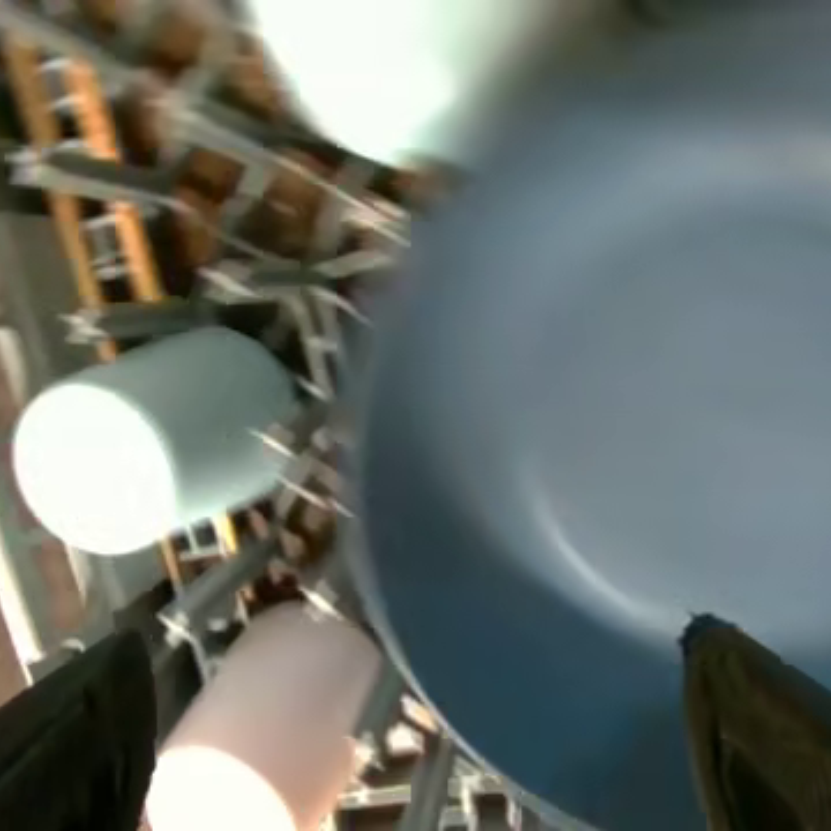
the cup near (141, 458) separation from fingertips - 157 millimeters
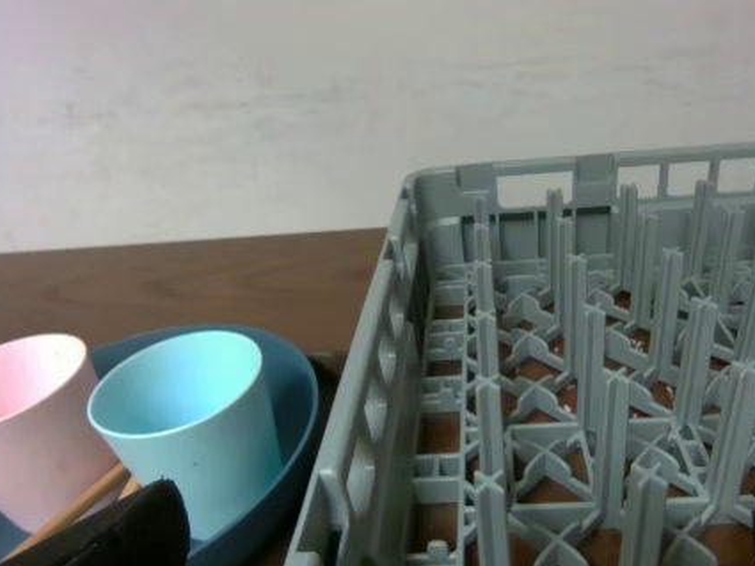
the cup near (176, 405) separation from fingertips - 247 millimeters
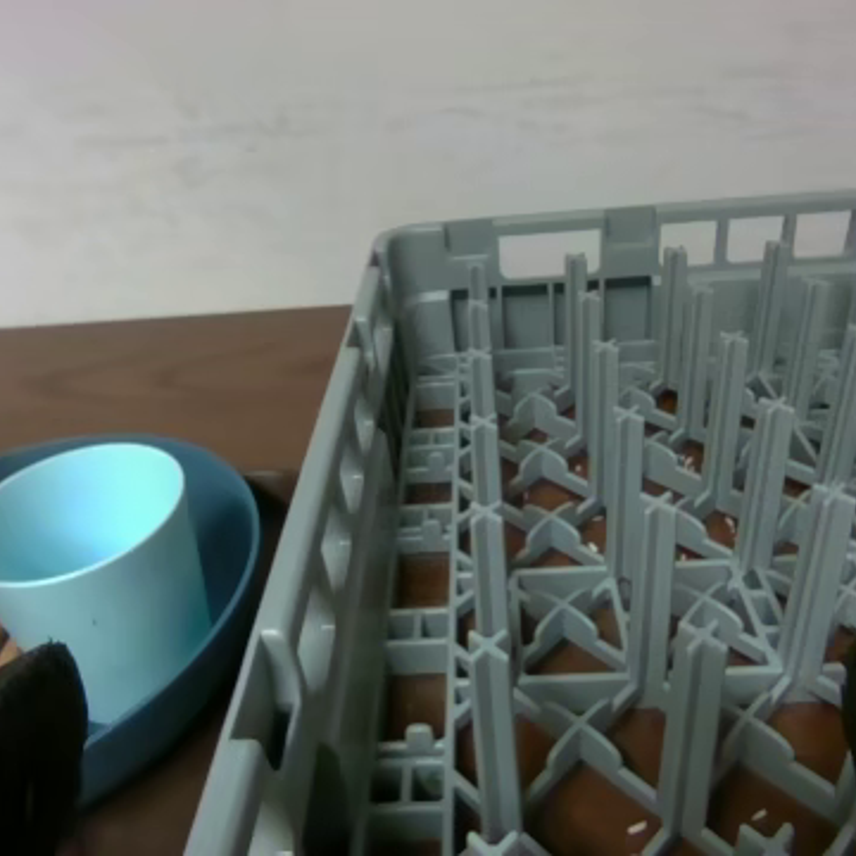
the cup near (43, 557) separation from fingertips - 246 millimeters
